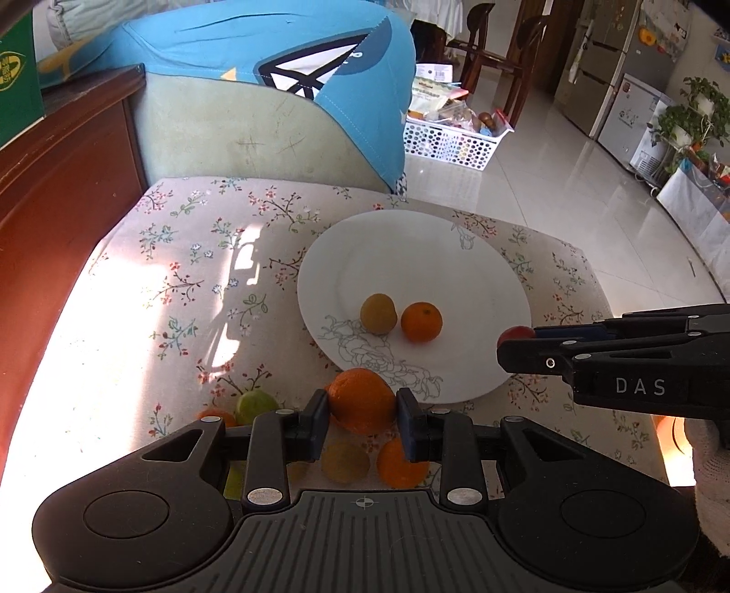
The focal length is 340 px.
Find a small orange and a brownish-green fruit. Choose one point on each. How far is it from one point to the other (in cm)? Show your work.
Small orange: at (420, 322), depth ≈ 24.8 cm
Brownish-green fruit: at (378, 314), depth ≈ 24.9 cm
Gap across the image ≈ 3.2 cm
Depth gap = 24.9 - 24.8 = 0.1 cm
Distance = √(gap across the image² + depth gap²) = √(3.2² + 0.1²) = 3.2 cm
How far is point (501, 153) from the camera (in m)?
1.380
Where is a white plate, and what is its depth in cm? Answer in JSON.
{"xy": [455, 273], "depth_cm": 31.4}
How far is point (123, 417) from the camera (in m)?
0.193
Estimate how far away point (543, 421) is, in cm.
24.0
